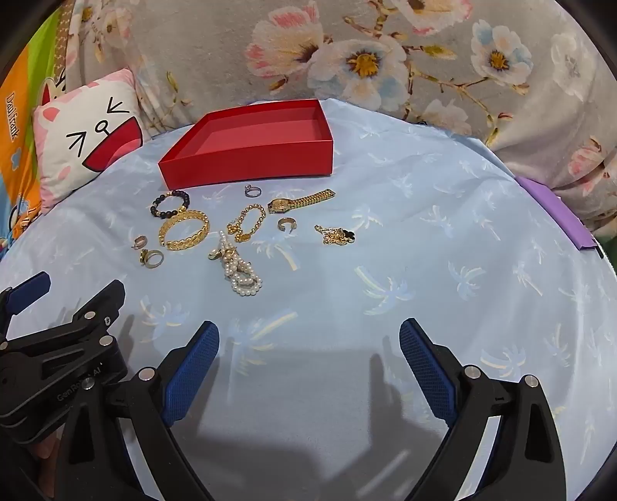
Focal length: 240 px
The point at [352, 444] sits 3.9 inches from the camera.
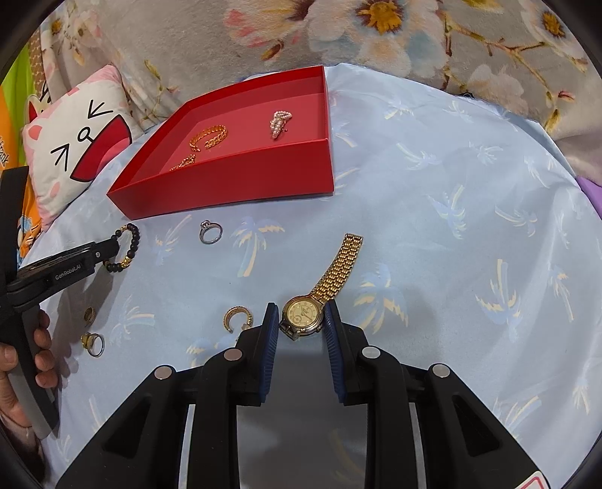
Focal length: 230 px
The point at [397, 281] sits 5.2 inches from the camera.
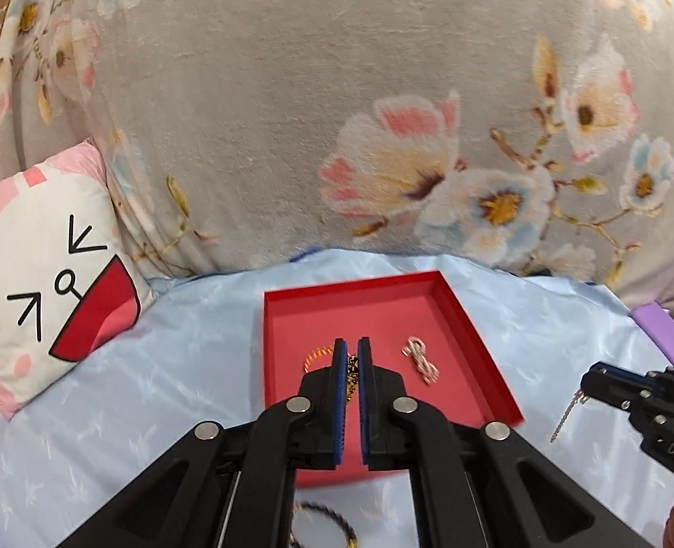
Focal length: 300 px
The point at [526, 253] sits 17.4 inches from the camera.
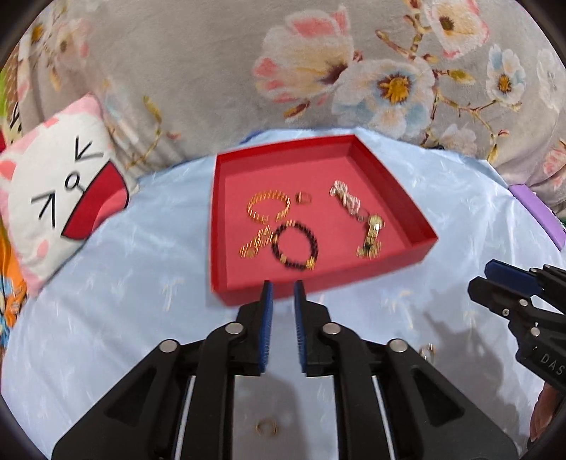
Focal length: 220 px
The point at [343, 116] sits 14.8 inches from the camera.
